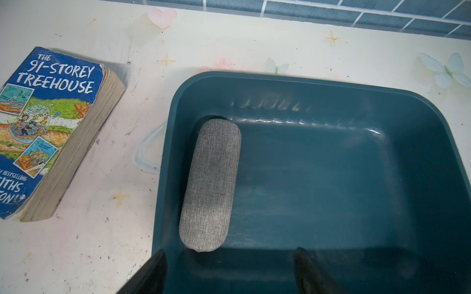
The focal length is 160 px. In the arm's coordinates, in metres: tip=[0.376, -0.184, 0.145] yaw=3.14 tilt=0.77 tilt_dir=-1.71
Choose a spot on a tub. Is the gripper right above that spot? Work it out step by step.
Tub: at (306, 85)
Spot straight below the gripper: (220, 229)
Gap right in the image ≈ 0.104 m
Gap up in the image ≈ 0.161 m
Image right, in the arm's axes = (cos(yaw), sin(yaw)) = (cos(3.14), sin(3.14)) = (-1.000, 0.002)
Image up, in the arm's axes = (-sin(yaw), cos(yaw)) = (-0.002, -1.000)
Move = gap right × image right + gap up × image up = 0.104 × (-1.000, 0.002) + 0.161 × (-0.002, -1.000) = (-0.104, -0.161) m
New position = tip + move = (0.376, -0.184) + (-0.104, -0.161) = (0.272, -0.345) m
Distance to move = √((-0.104)² + (-0.161)²) = 0.192 m
Lined up (within 0.02 m)? 0.192 ≥ 0.02, so no
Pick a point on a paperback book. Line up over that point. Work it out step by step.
Paperback book: at (51, 121)
Spot straight below the gripper: (220, 229)
Gap right in the image ≈ -0.215 m
Gap up in the image ≈ 0.123 m
Image right, in the arm's axes = (cos(yaw), sin(yaw)) = (cos(3.14), sin(3.14)) = (-1.000, 0.002)
Image up, in the arm's axes = (-sin(yaw), cos(yaw)) = (-0.002, -1.000)
Move = gap right × image right + gap up × image up = -0.215 × (-1.000, 0.002) + 0.123 × (-0.002, -1.000) = (0.215, -0.123) m
New position = tip + move = (0.376, -0.184) + (0.215, -0.123) = (0.591, -0.307) m
Distance to move = √(0.215² + (-0.123)²) = 0.248 m
Already lined up (within 0.02 m)? 0.248 ≥ 0.02, so no
